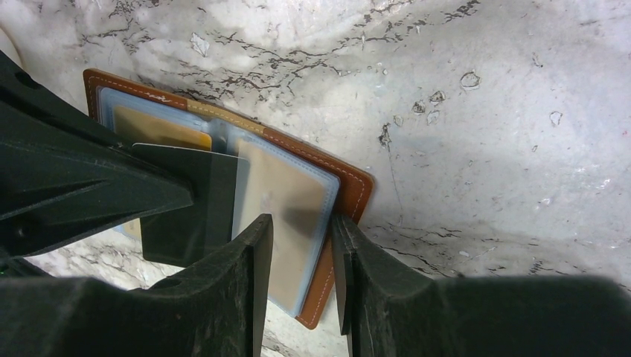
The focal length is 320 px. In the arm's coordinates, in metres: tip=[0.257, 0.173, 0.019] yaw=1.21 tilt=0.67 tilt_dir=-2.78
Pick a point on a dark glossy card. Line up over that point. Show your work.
Dark glossy card: pixel (196, 207)
Spot straight below the gripper: (307, 216)
Offset right in the image ~ -0.061 m
Offset up in the image ~ -0.004 m
Image right, in the arm's axes = (cos(yaw), sin(yaw)) = (cos(1.21), sin(1.21)) = (0.353, 0.936)
Image up, in the arm's axes = (-sin(yaw), cos(yaw)) = (-0.936, 0.353)
Move = offset right * image right + offset up * image up = -0.061 * (0.353, 0.936) + (-0.004) * (-0.936, 0.353) = (-0.018, -0.059) m
Target = tip + move = (0.257, 0.173) + (-0.018, -0.059) = (0.239, 0.114) m
Length of the move = sqrt((-0.018)**2 + (-0.059)**2) = 0.062 m
Lined up to begin with (within 0.02 m)? 0.062 >= 0.02, so no
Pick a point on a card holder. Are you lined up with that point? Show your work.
Card holder: pixel (357, 186)
Spot straight below the gripper: (307, 216)
Offset right in the image ~ 0.022 m
Offset up in the image ~ 0.018 m
Image right, in the arm's axes = (cos(yaw), sin(yaw)) = (cos(1.21), sin(1.21)) = (0.353, 0.936)
Image up, in the arm's axes = (-sin(yaw), cos(yaw)) = (-0.936, 0.353)
Move = offset right * image right + offset up * image up = 0.022 * (0.353, 0.936) + 0.018 * (-0.936, 0.353) = (-0.009, 0.027) m
Target = tip + move = (0.257, 0.173) + (-0.009, 0.027) = (0.248, 0.200) m
Length of the move = sqrt((-0.009)**2 + 0.027**2) = 0.028 m
Lined up (within 0.02 m)? 0.028 >= 0.02, so no
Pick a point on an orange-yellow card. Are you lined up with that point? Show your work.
Orange-yellow card: pixel (160, 128)
Spot straight below the gripper: (307, 216)
Offset right in the image ~ -0.076 m
Offset up in the image ~ 0.037 m
Image right, in the arm's axes = (cos(yaw), sin(yaw)) = (cos(1.21), sin(1.21)) = (0.353, 0.936)
Image up, in the arm's axes = (-sin(yaw), cos(yaw)) = (-0.936, 0.353)
Move = offset right * image right + offset up * image up = -0.076 * (0.353, 0.936) + 0.037 * (-0.936, 0.353) = (-0.061, -0.058) m
Target = tip + move = (0.257, 0.173) + (-0.061, -0.058) = (0.196, 0.115) m
Length of the move = sqrt((-0.061)**2 + (-0.058)**2) = 0.084 m
Lined up (within 0.02 m)? 0.084 >= 0.02, so no
